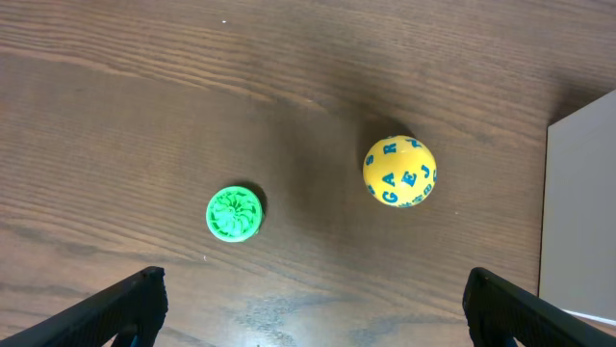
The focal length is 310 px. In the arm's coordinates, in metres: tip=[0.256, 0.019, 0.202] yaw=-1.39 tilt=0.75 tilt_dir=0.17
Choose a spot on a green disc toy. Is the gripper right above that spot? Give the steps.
Green disc toy: at (234, 213)
Where the gripper would land: (307, 272)
Gap right in the picture ≈ -0.069 m
Gap up in the picture ≈ 0.053 m
Picture right, in the arm's axes = (cos(yaw), sin(yaw)) = (cos(-1.39), sin(-1.39)) = (0.180, -0.984)
Picture up, in the arm's axes = (-sin(yaw), cos(yaw)) = (0.984, 0.180)
Move = gap right * picture right + gap up * picture up = -0.069 * (0.180, -0.984) + 0.053 * (0.984, 0.180) = (0.040, 0.077) m
Target = tip + move = (0.256, 0.019) + (0.040, 0.077) = (0.296, 0.096) m
Length of the move = sqrt(0.040^2 + 0.077^2) = 0.087 m
Lined up (within 0.02 m)? 0.087 >= 0.02, so no
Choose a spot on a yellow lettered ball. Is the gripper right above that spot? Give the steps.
Yellow lettered ball: at (398, 162)
Where the gripper would land: (307, 272)
Gap right in the picture ≈ 0.075 m
Gap up in the picture ≈ 0.090 m
Picture right, in the arm's axes = (cos(yaw), sin(yaw)) = (cos(-1.39), sin(-1.39)) = (0.180, -0.984)
Picture up, in the arm's axes = (-sin(yaw), cos(yaw)) = (0.984, 0.180)
Move = gap right * picture right + gap up * picture up = 0.075 * (0.180, -0.984) + 0.090 * (0.984, 0.180) = (0.102, -0.058) m
Target = tip + move = (0.256, 0.019) + (0.102, -0.058) = (0.358, -0.039) m
Length of the move = sqrt(0.102^2 + (-0.058)^2) = 0.117 m
Lined up (within 0.02 m)? 0.117 >= 0.02, so no
